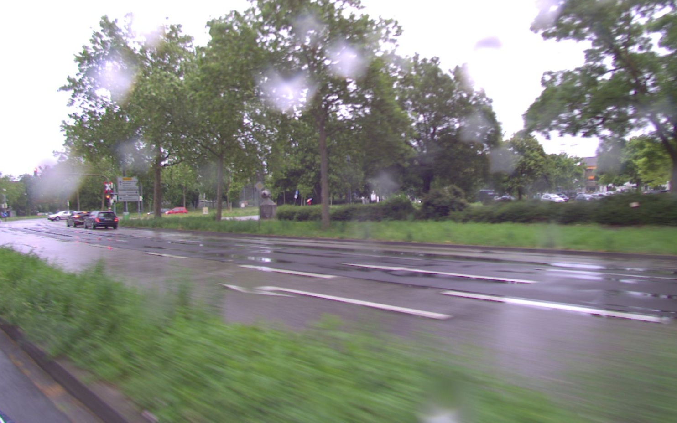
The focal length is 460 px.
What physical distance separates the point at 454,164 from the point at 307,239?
43.1ft

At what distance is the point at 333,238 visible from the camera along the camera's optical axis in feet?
66.5

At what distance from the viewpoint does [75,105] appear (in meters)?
38.7

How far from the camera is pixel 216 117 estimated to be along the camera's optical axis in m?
24.1

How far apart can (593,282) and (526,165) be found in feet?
166

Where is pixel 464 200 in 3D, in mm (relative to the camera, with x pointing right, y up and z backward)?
(7963, 662, -28145)

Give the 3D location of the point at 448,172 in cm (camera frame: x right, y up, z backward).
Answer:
(732, 250, -2968)

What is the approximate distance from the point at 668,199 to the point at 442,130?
531 inches

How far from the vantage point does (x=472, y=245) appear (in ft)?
49.8

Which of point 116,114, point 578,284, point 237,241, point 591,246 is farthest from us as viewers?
point 116,114

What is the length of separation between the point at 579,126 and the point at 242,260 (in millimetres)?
15878

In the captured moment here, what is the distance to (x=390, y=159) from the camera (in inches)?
1049

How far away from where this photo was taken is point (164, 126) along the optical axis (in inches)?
1170

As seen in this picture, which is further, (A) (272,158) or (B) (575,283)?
(A) (272,158)

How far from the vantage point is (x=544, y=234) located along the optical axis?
15.1 metres

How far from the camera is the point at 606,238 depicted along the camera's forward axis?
1361cm

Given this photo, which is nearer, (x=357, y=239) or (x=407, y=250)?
(x=407, y=250)

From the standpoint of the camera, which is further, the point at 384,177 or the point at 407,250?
the point at 384,177

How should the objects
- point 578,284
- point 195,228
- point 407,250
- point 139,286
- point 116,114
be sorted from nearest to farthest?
point 578,284 → point 407,250 → point 195,228 → point 116,114 → point 139,286

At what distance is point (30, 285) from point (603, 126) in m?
27.1

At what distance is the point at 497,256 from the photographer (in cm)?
1274

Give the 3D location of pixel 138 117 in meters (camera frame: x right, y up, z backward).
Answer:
(-15.18, 6.93, -35.71)

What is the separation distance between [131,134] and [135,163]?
169 inches
